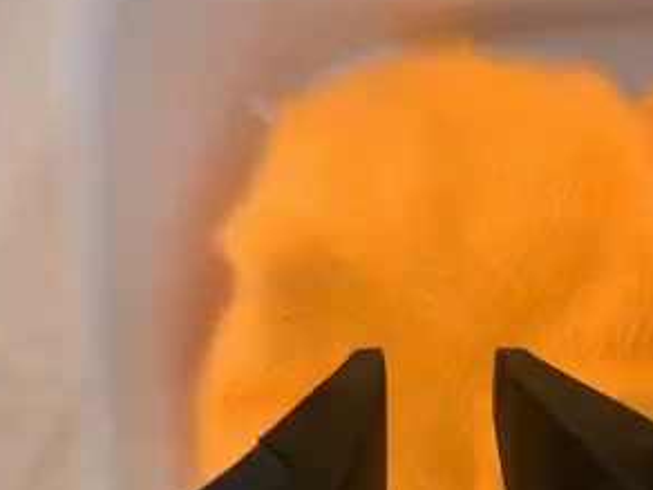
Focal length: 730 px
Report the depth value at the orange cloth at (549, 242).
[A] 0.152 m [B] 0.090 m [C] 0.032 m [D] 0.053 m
[A] 0.152 m
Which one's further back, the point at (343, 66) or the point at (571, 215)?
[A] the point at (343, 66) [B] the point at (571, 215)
[A] the point at (343, 66)
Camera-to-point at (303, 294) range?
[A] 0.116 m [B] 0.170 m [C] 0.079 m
[B] 0.170 m
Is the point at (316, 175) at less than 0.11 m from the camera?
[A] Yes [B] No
[B] No
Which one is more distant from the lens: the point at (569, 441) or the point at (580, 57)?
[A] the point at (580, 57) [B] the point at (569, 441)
[A] the point at (580, 57)
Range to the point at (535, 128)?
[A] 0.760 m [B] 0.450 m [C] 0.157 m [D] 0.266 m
[C] 0.157 m
